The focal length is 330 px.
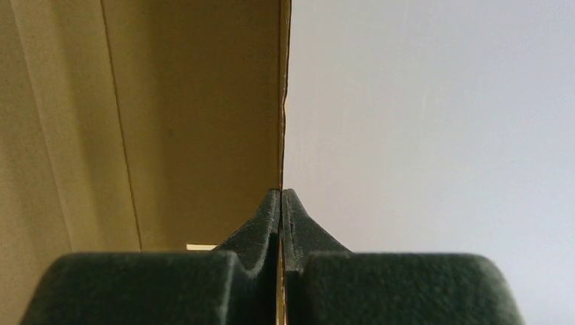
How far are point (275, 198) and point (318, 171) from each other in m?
0.476

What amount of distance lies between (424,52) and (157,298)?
55.8 cm

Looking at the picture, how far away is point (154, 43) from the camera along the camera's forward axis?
0.169 meters

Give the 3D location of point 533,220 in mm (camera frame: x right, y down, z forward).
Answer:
(440, 104, 582)

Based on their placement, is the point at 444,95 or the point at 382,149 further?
the point at 382,149

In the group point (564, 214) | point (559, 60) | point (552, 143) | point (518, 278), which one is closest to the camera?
point (559, 60)

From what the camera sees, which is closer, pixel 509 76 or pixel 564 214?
pixel 509 76

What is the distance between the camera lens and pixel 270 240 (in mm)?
88

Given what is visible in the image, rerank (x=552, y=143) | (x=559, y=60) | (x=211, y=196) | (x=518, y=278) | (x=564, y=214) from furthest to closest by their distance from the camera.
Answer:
1. (x=518, y=278)
2. (x=564, y=214)
3. (x=552, y=143)
4. (x=559, y=60)
5. (x=211, y=196)

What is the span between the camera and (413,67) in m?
0.516

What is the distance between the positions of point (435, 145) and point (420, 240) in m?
0.192

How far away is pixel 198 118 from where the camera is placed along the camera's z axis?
18.2 cm

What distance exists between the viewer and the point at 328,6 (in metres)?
0.500

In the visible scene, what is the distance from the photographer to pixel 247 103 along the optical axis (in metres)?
0.180

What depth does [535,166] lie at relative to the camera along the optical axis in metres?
0.547

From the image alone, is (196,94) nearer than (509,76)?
Yes

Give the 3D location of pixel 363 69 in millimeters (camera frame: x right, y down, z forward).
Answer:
(122, -151, 527)

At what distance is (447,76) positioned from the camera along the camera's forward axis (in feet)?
1.691

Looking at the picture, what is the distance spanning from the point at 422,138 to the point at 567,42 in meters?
0.241

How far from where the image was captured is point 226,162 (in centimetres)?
18.8

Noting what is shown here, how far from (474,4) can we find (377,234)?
0.417 metres

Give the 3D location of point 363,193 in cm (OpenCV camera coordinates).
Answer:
(14.1, 5.8, 60.5)

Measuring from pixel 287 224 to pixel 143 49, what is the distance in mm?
128
